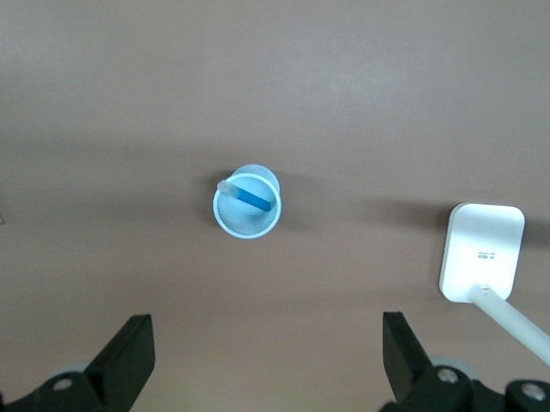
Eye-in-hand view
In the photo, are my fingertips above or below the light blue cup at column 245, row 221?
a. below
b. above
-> a. below
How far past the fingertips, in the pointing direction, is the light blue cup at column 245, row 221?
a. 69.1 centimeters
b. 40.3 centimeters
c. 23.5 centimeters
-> b. 40.3 centimeters
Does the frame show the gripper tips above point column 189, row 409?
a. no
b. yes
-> b. yes
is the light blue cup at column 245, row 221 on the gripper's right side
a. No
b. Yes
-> a. No
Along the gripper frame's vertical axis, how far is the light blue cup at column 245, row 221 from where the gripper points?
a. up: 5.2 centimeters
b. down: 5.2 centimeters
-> b. down: 5.2 centimeters
